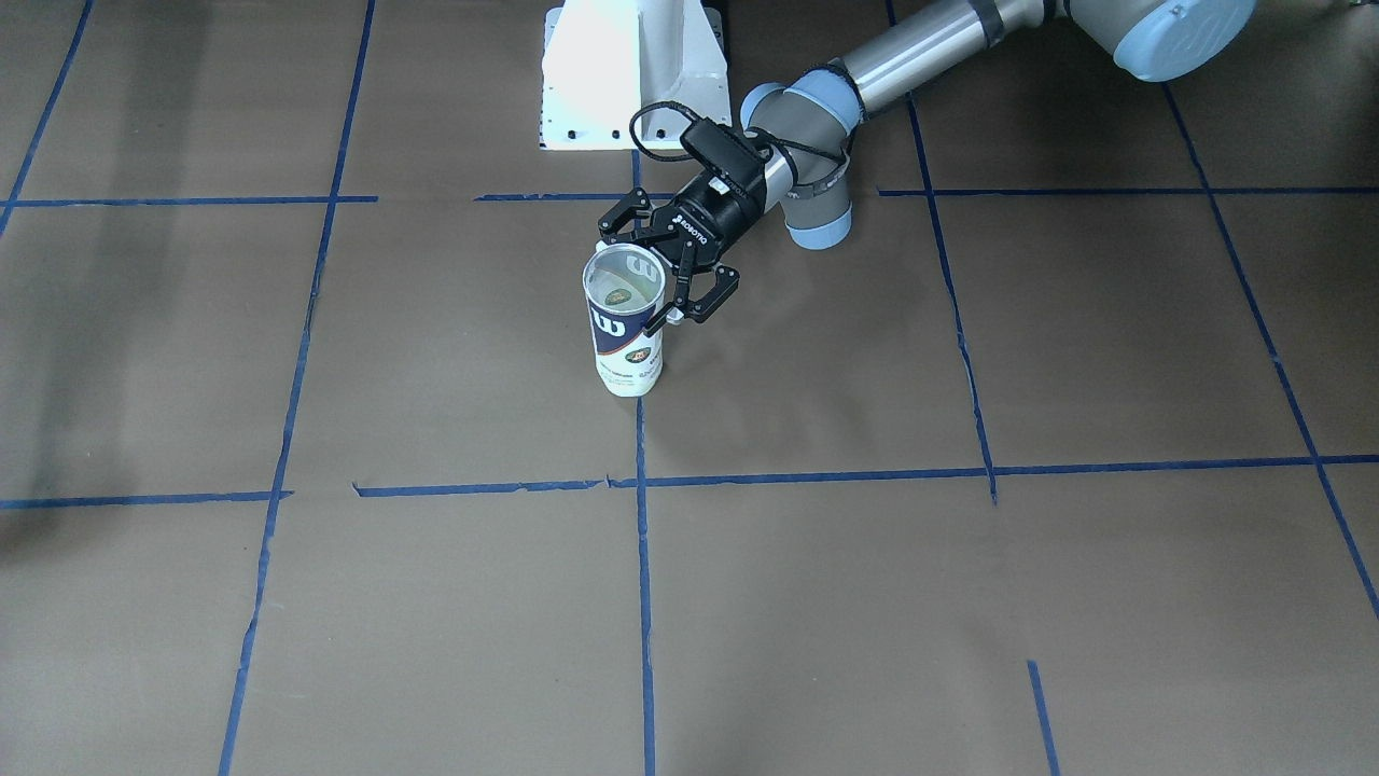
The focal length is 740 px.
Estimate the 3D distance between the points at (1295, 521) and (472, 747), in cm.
93.1
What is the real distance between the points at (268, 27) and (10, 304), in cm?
51.0
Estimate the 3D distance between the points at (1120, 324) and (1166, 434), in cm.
15.1
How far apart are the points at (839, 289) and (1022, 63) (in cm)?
51.2
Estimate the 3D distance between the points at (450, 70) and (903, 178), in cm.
66.2
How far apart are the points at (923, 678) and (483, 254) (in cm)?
71.3
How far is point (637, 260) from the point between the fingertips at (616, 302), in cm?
4.8
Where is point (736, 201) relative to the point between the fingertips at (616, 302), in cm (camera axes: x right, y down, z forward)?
11.6, -9.7, -0.6
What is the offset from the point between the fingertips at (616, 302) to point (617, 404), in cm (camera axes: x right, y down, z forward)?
-1.4, 10.2, 14.9
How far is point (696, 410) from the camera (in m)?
0.876
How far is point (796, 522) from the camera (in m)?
0.821
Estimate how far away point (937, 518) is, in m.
0.830
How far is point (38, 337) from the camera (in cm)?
87.0
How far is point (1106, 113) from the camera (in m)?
1.095
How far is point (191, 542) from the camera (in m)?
0.782
